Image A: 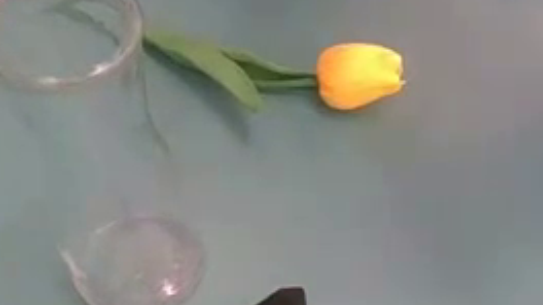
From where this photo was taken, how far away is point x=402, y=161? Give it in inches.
13.6
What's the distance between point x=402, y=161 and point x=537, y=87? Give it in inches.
4.0
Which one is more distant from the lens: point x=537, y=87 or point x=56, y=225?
point x=537, y=87
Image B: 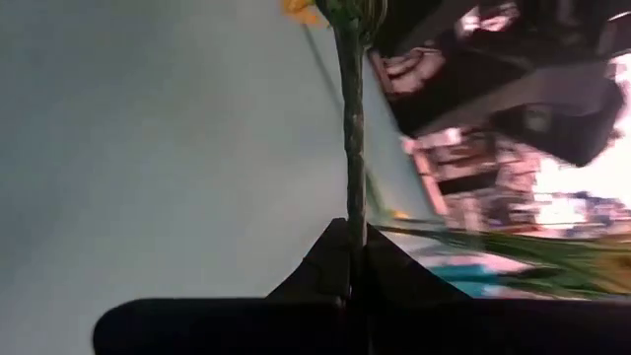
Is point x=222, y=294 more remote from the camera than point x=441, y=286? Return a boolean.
True
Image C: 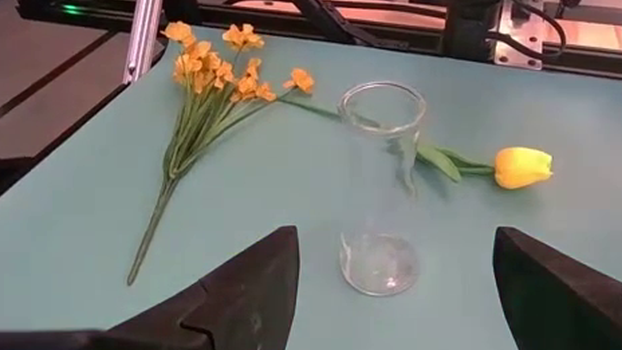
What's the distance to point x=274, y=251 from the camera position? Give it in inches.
3.6
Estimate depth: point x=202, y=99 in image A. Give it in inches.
14.5
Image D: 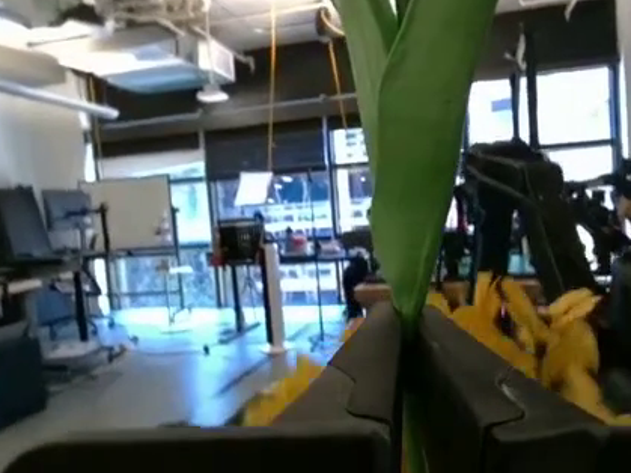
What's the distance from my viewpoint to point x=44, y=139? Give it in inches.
188.8
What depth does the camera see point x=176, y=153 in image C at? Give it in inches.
16.3
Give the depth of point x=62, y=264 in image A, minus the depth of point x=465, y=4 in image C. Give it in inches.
-4.8
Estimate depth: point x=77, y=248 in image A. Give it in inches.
12.5
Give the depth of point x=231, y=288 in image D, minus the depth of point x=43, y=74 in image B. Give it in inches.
191.3
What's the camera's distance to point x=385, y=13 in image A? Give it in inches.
16.0
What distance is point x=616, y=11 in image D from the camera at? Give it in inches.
155.0
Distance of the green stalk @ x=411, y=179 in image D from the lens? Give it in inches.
3.8
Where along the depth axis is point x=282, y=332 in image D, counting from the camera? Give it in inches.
168.4
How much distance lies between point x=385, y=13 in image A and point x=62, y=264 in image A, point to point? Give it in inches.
9.1
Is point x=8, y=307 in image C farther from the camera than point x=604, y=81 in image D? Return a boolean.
False
